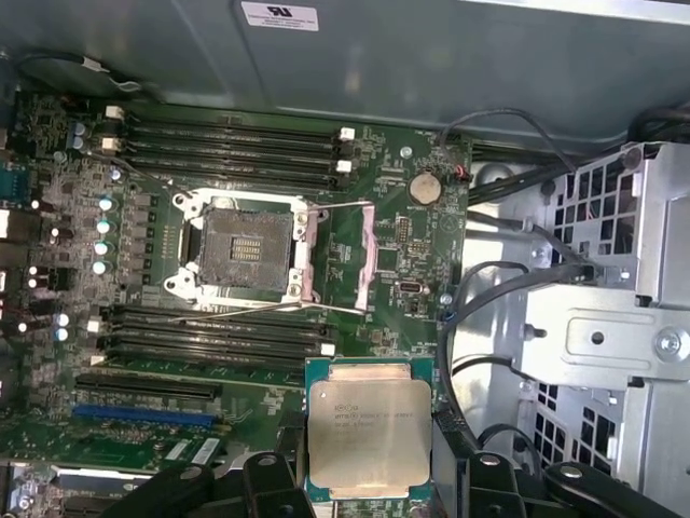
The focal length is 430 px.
lens-to-cpu at (369, 435) distance: 6 inches.
pixel (107, 296) depth value: 11 inches.
distance from camera to pixel (342, 126): 11 inches.
3D dist pixel (157, 446) to the cpu at (369, 435): 6 inches.
distance camera to pixel (412, 246): 11 inches.
viewer distance to pixel (555, 148): 11 inches.
